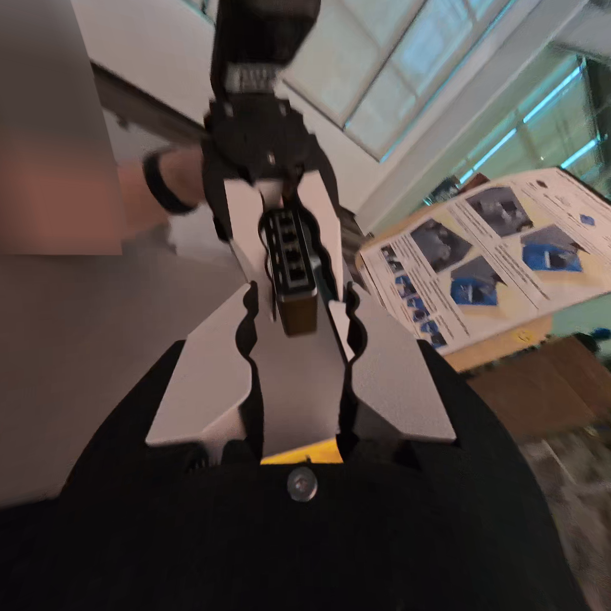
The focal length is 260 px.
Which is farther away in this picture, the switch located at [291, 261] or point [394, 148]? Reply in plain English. Of the switch located at [291, 261] and point [394, 148], the one with the larger depth is point [394, 148].
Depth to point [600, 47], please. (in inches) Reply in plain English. Point [600, 47] sits 82.5 in from the camera.
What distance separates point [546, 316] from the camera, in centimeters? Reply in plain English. Point [546, 316] lies at roughly 38.7 cm from the camera.
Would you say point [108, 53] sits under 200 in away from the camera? yes
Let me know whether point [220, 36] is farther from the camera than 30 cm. no
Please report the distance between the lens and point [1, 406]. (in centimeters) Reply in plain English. Along the camera's viewing axis, point [1, 406] is 24.4 cm out.
